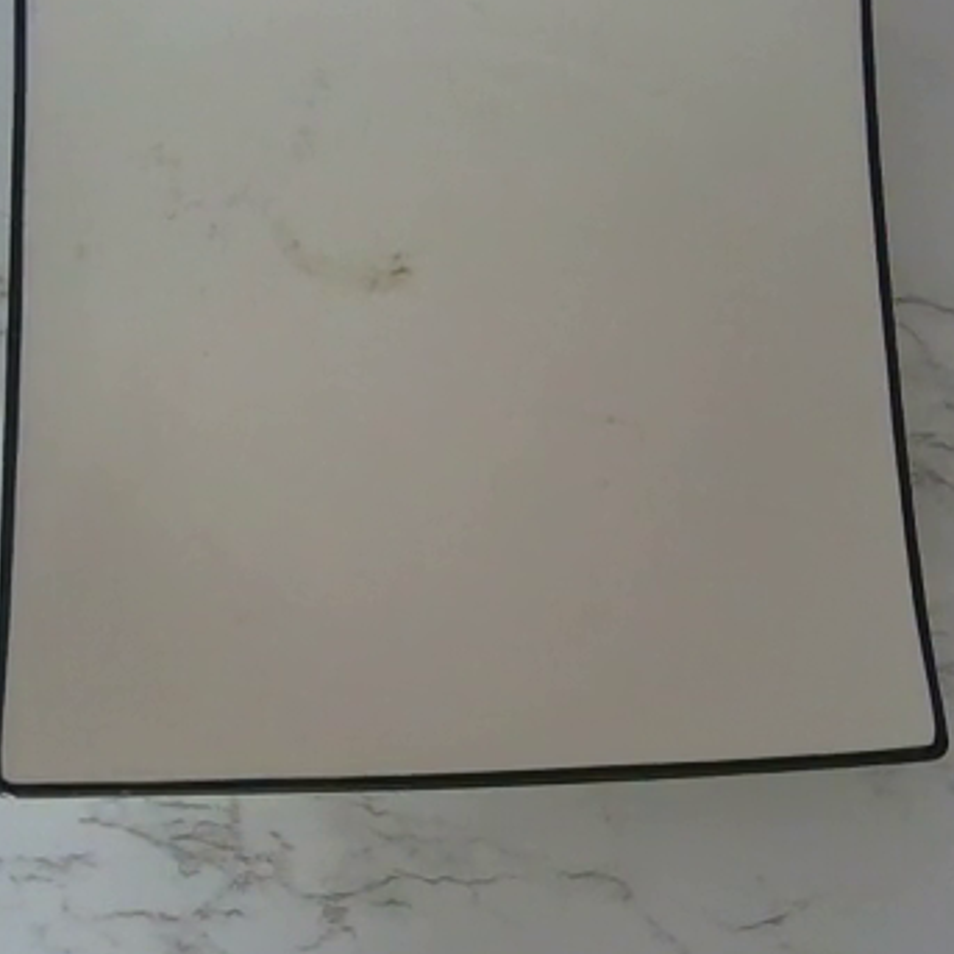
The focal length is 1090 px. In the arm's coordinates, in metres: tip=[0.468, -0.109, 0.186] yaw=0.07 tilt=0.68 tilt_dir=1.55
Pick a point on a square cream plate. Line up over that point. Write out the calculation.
Square cream plate: at (451, 421)
Spot straight below the gripper: (416, 801)
Offset right in the picture ≈ 0.008 m
Offset up in the picture ≈ 0.095 m
Picture right, in the arm's axes = (cos(yaw), sin(yaw)) = (cos(0.07), sin(0.07)) = (0.998, 0.070)
Picture up, in the arm's axes = (-sin(yaw), cos(yaw)) = (-0.070, 0.998)
Move = offset right × picture right + offset up × picture up = 0.008 × (0.998, 0.070) + 0.095 × (-0.070, 0.998) = (0.001, 0.095) m
Target = tip + move = (0.468, -0.109) + (0.001, 0.095) = (0.469, -0.014) m
Distance to move = √(0.001² + 0.095²) = 0.095 m
Lined up before moving (within 0.02 m)? 0.095 ≥ 0.02, so no
